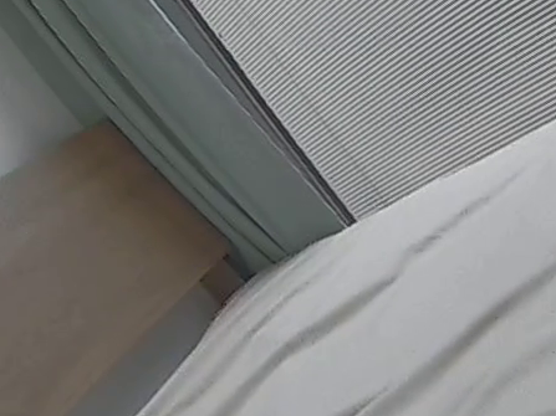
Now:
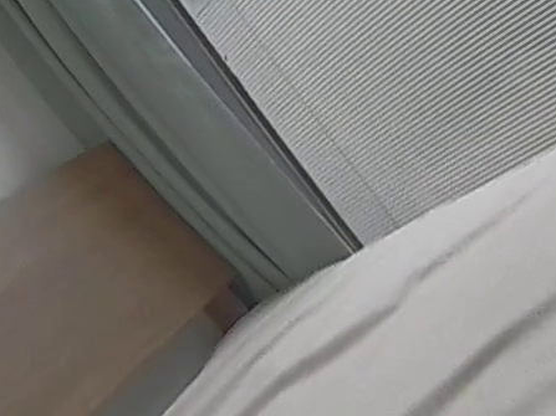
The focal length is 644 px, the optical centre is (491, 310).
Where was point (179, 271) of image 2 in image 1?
[178, 243]
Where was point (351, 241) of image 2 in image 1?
[343, 213]
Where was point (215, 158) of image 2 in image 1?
[212, 134]
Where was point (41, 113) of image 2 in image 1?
[38, 90]
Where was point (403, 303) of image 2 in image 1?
[401, 275]
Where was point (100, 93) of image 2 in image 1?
[98, 71]
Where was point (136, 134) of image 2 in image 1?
[134, 111]
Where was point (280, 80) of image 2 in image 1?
[275, 57]
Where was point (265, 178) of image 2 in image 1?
[261, 153]
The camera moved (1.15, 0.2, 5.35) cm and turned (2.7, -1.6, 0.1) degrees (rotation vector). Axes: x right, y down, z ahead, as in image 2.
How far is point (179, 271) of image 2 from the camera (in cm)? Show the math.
Same point in image 1: (178, 243)
Lens distortion: too large to triangulate
Depth ≈ 119.9 cm
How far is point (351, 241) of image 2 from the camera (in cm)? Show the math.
Same point in image 1: (343, 213)
Lens distortion: small
Corrected for the turn = (343, 213) rotated by (-2.7, 1.6, -0.1) degrees = (362, 245)
Shift in x = 362 − 351 = 11 px
Pixels from centre = 362 − 491 = -129 px
Depth = (focal length × move right − pixels from centre × move ahead) / shift = (644 × 1.15 − (-129) × 5.35) / 11 = (740.6 − (-690.15)) / 11 = 1430.75 / 11 = 130.1 cm
